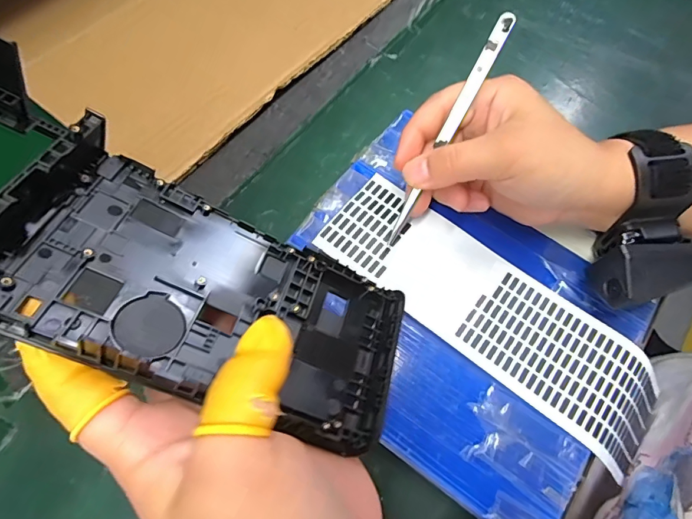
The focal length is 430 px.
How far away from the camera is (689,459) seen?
0.615 ft

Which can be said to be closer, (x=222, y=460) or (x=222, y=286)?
(x=222, y=460)

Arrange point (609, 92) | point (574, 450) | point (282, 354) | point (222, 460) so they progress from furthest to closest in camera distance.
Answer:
point (609, 92)
point (574, 450)
point (282, 354)
point (222, 460)

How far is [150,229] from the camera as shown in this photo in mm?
171

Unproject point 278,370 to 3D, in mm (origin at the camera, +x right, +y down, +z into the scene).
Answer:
(-21, 35, 135)

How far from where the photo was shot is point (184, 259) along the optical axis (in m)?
0.17

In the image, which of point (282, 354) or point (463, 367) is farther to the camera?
point (463, 367)

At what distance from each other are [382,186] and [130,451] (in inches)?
7.77

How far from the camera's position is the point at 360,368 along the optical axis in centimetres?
18.4

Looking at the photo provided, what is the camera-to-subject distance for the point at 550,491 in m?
0.21

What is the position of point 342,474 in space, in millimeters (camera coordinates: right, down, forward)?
(-1, 79, 157)

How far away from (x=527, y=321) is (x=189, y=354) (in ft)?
0.60

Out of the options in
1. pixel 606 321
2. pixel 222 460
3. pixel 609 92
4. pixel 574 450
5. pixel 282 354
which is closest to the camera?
pixel 222 460

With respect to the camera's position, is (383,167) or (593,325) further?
(383,167)

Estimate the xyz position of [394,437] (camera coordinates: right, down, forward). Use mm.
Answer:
(26, 93, 220)

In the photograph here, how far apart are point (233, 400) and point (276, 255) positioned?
7.8cm

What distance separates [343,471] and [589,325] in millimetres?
168

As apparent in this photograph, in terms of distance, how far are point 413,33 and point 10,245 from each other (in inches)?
12.28

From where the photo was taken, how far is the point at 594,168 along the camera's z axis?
207mm

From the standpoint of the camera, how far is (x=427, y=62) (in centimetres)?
33.1

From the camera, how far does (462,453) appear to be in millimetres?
217

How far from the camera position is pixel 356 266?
0.25 metres

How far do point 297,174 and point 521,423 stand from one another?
8.06 inches
